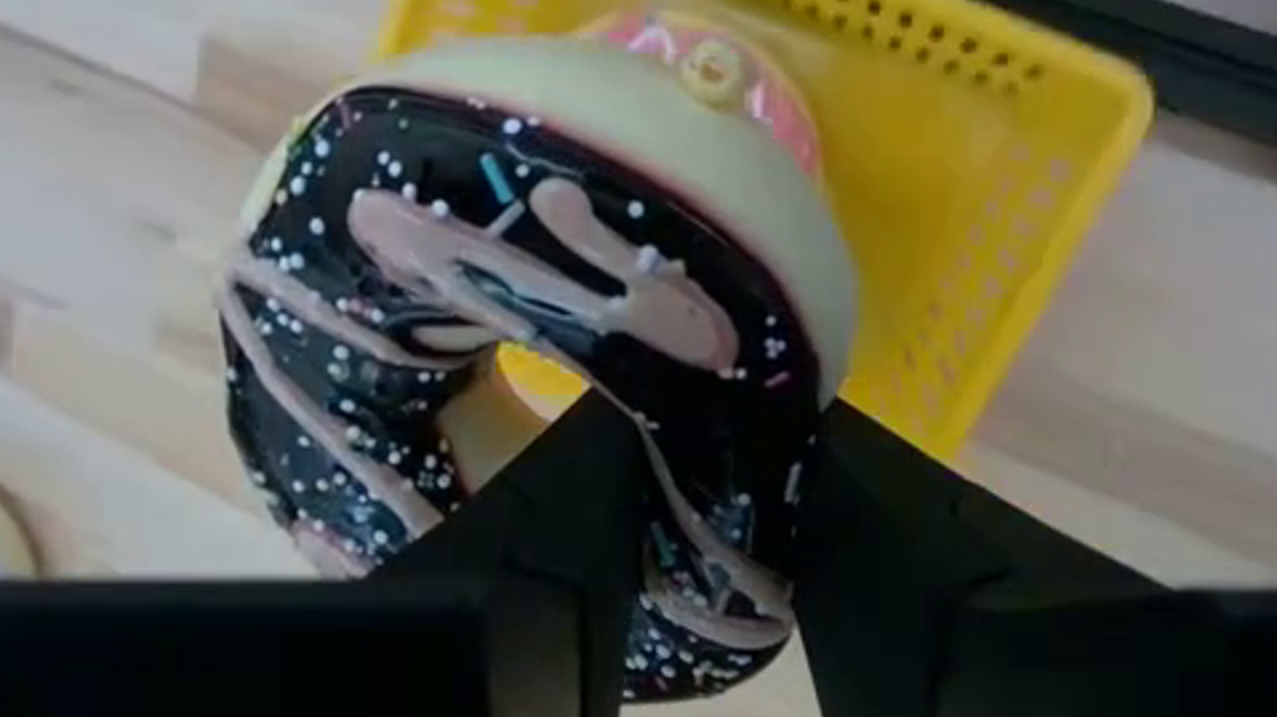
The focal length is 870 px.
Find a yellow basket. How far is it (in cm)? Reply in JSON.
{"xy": [982, 118], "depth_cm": 21.3}
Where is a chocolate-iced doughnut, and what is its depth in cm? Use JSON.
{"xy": [526, 201], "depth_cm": 8.0}
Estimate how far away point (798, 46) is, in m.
0.22
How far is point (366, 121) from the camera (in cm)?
8.5
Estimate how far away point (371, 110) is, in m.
0.09
